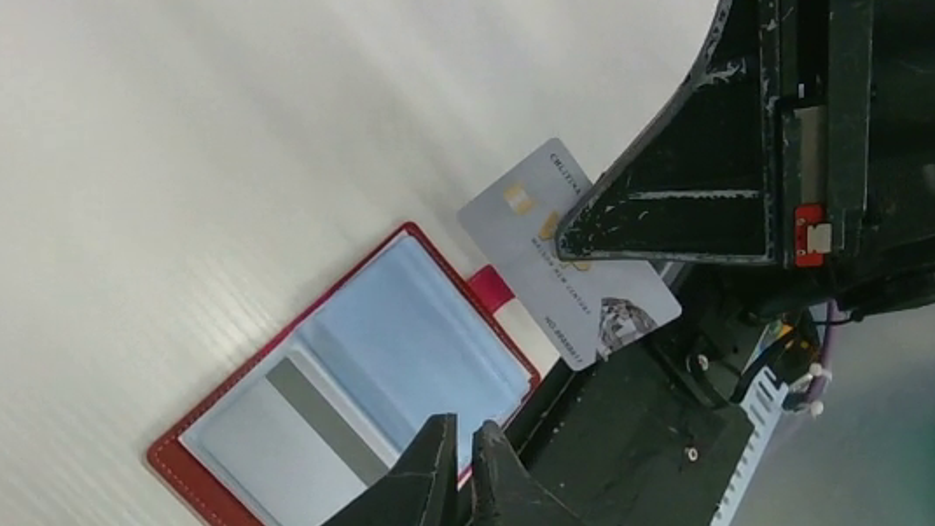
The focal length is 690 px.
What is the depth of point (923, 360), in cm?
56.6
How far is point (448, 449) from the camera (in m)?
0.12
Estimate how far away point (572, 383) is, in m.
0.36
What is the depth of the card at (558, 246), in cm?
27.9
